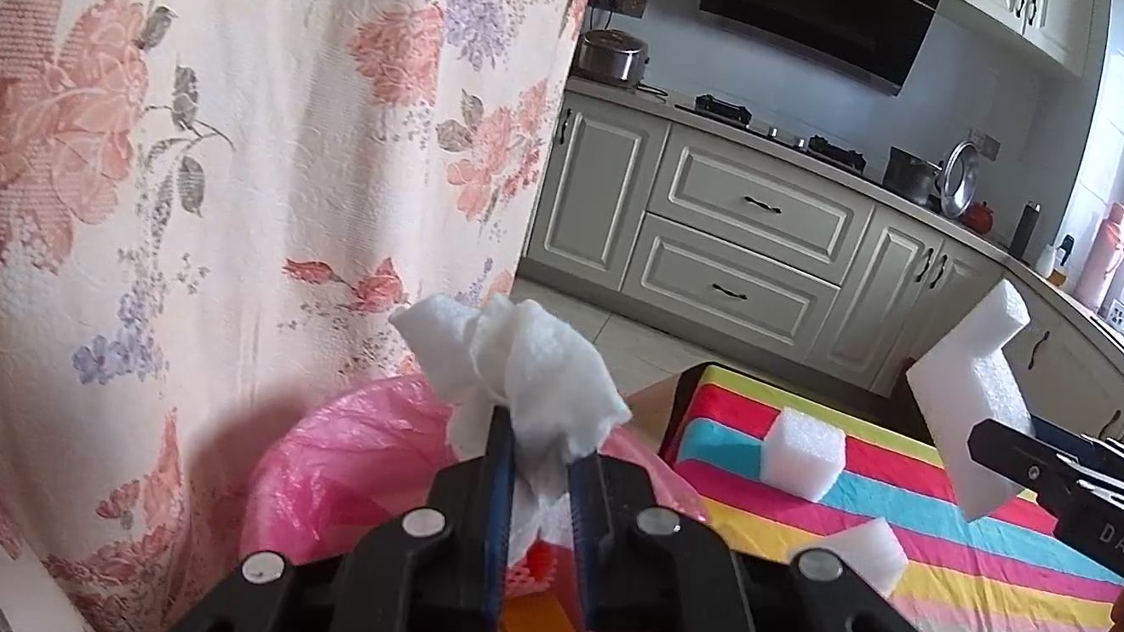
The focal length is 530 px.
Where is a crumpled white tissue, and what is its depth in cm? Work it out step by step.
Location: (519, 364)
Opposite edges: (447, 438), (602, 357)
Size in pixels = sqrt((602 - 447)^2 + (438 - 357)^2) = 175 px
Real size: about 4.2 cm
Distance from the camera = focal length * real size / size in pixels = 530 * 4.2 / 175 = 12.7 cm
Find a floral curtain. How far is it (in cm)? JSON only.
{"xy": [162, 75], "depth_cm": 16.3}
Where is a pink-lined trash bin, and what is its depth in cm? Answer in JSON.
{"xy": [341, 475], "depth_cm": 32.4}
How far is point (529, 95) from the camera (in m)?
0.511
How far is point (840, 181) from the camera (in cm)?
147.6
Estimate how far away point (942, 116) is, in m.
1.630
